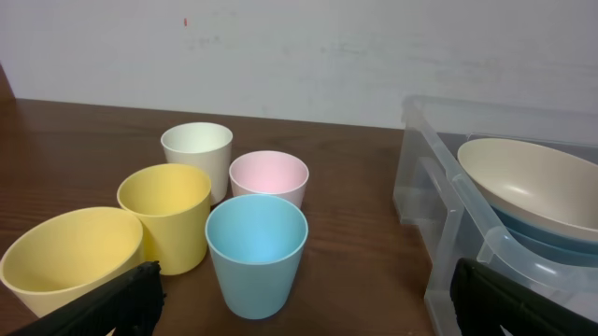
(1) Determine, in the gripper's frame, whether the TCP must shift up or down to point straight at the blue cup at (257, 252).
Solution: down
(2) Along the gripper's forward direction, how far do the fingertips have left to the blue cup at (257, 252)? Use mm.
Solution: 150 mm
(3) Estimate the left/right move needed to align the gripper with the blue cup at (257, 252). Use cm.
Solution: left: 4.1 cm
